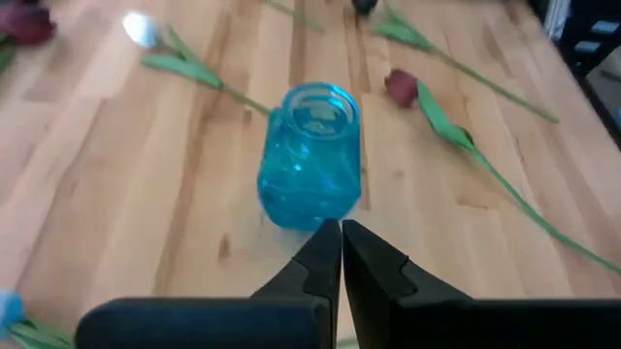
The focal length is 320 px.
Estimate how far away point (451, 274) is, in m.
0.268
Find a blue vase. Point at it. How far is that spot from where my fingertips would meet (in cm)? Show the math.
Where the fingertips would meet: pixel (342, 232), depth: about 11.0 cm
Blue vase: pixel (309, 173), depth: about 18.7 cm
Ahead = object depth - fingertip depth = 18.7 - 11.0 = 7.7 cm
Right of the fingertips: about -1.3 cm
Down from the fingertips: about -2.2 cm
Total distance = sqrt(ahead^2 + right^2 + down^2) = sqrt(7.7^2 + (-1.3)^2 + (-2.2)^2) = 8.1 cm
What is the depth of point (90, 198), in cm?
26.3
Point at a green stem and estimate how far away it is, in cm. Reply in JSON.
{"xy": [447, 58], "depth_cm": 43.5}
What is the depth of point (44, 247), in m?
0.238
